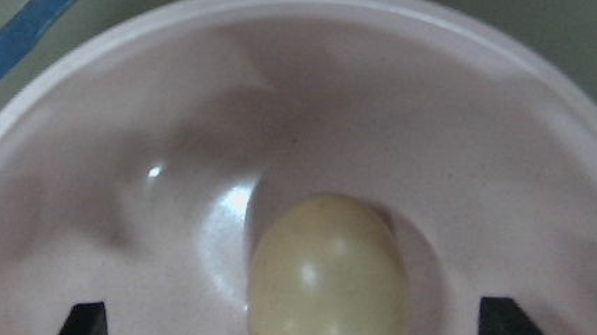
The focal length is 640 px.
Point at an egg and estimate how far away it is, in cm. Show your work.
Position in the image: (328, 303)
Edge pixels: (249, 306), (408, 306)
Span in the image = 408 - 249 = 159 px
Actual span: about 4.2 cm
Distance from the camera = focal length * actual span / span in the image = 640 * 4.2 / 159 = 16.9 cm
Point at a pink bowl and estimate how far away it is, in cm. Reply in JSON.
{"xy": [125, 185], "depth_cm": 16.9}
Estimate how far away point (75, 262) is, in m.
0.16
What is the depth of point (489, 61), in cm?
12.0
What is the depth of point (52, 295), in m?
0.16
